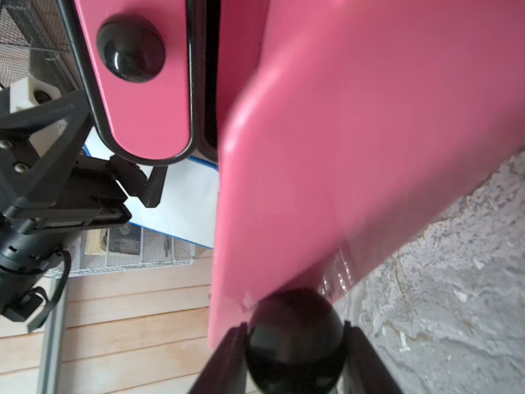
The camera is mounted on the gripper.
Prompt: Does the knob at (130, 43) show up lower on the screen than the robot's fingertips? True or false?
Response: False

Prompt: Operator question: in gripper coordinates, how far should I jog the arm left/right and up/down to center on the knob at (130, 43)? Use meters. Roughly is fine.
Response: Left: 0.08 m; up: 0.08 m

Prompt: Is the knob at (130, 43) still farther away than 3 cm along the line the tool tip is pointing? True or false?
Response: True

